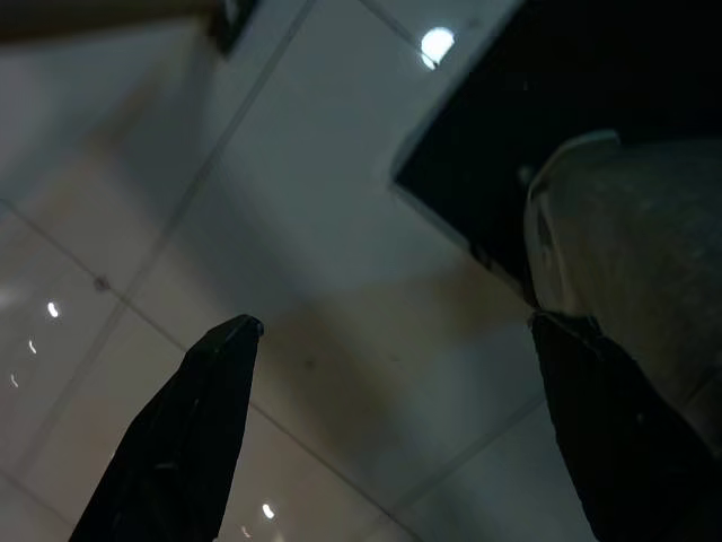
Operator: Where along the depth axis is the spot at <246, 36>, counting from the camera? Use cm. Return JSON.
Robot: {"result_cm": 55.3}
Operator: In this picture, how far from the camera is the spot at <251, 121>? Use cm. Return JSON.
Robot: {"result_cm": 58.9}
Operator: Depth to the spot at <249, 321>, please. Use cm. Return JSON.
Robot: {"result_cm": 10.6}
